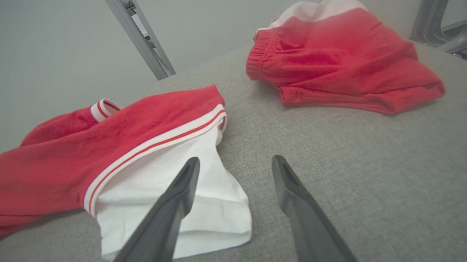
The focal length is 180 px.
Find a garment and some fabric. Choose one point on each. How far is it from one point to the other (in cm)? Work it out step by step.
Garment: at (336, 61), depth ≈ 16.8 cm
Fabric: at (378, 163), depth ≈ 12.1 cm
Difference in the image plane ≈ 8.8 cm
Depth difference = 16.8 - 12.1 = 4.7 cm
Distance = √(difference in the image plane² + depth difference²) = √(8.8² + 4.7²) = 10.0 cm
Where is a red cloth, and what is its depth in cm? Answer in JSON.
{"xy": [51, 168], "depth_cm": 15.1}
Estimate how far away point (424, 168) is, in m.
0.110
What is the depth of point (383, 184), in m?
0.111
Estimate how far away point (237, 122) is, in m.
0.185
